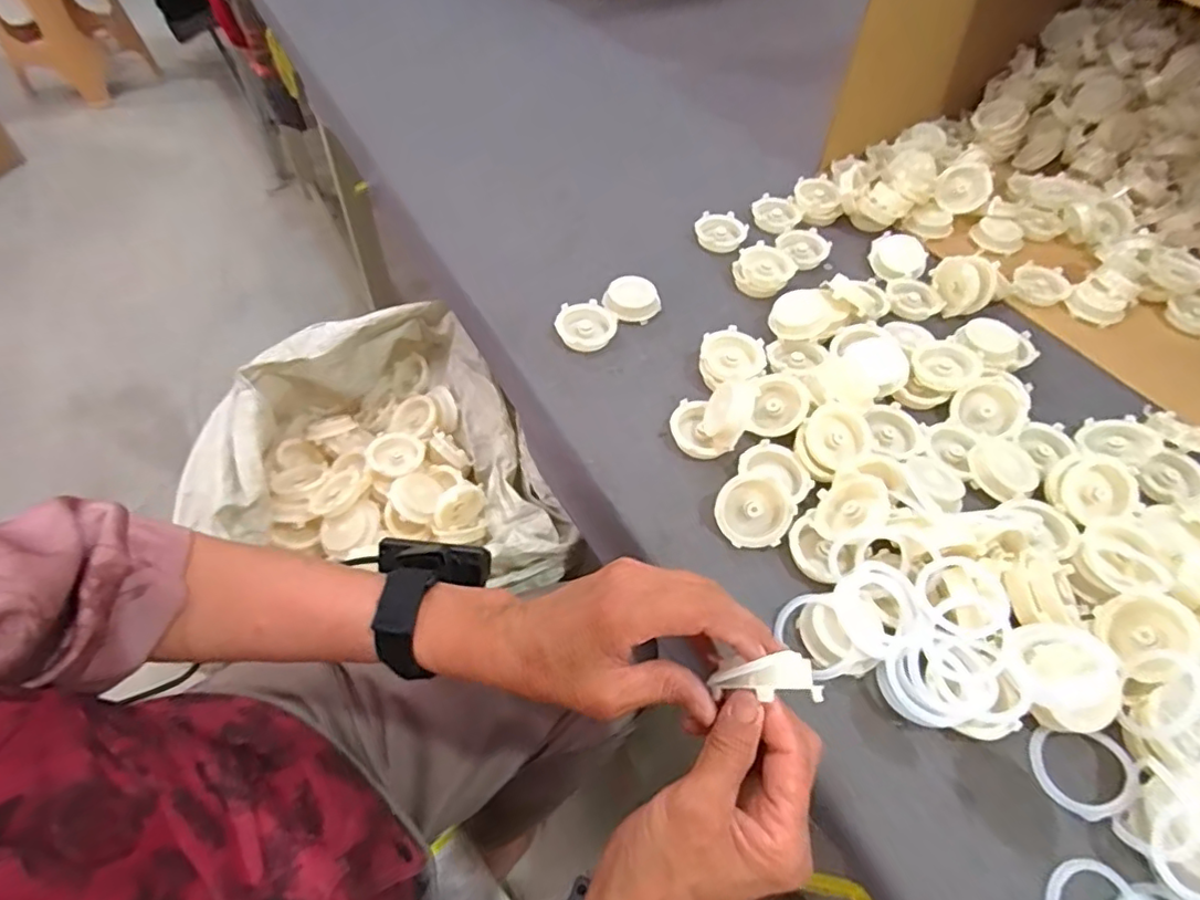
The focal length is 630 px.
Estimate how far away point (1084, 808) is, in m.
0.399
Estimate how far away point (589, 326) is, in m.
0.612
